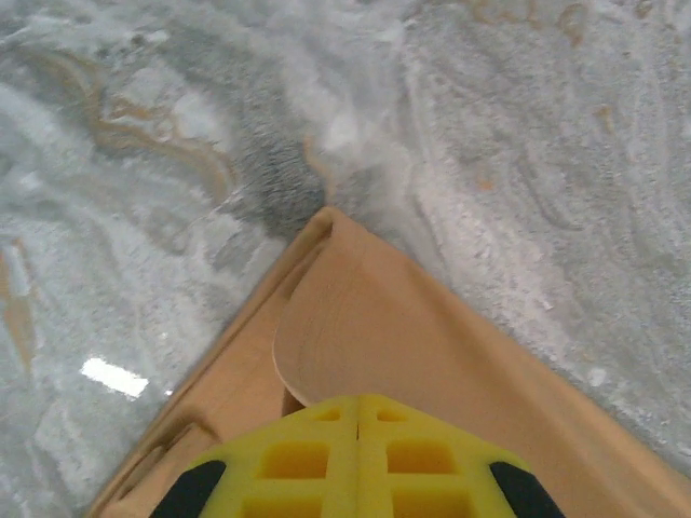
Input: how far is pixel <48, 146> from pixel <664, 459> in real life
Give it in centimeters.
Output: roughly 33.3 cm
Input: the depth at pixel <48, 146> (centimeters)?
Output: The camera is 14.9 cm from pixel <48, 146>.
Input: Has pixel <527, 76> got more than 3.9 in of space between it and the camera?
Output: yes
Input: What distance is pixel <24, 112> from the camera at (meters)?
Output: It's roughly 0.146 m from the lens.
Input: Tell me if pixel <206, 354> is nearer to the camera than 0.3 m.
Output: yes
